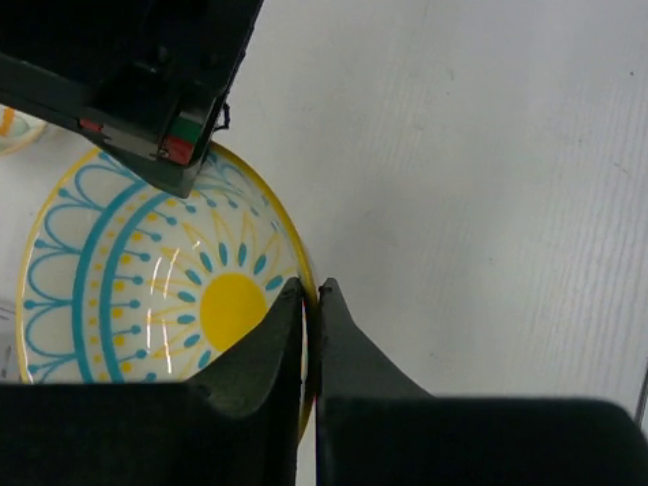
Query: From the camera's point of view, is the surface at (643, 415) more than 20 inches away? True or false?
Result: false
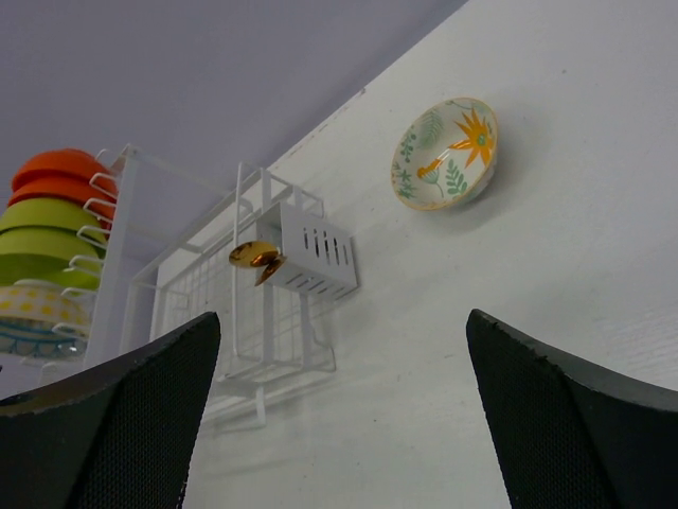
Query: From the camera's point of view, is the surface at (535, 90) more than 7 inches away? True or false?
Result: true
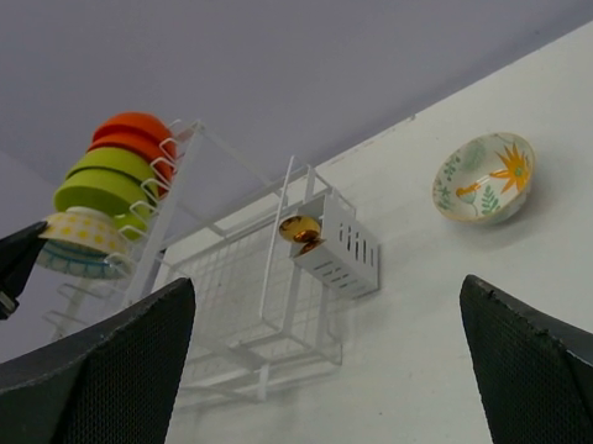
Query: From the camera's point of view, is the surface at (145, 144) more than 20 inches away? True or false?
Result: true
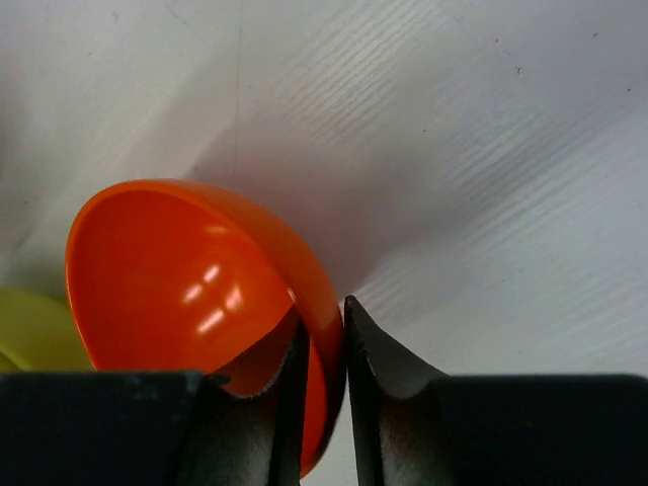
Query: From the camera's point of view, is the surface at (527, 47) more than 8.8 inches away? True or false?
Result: false
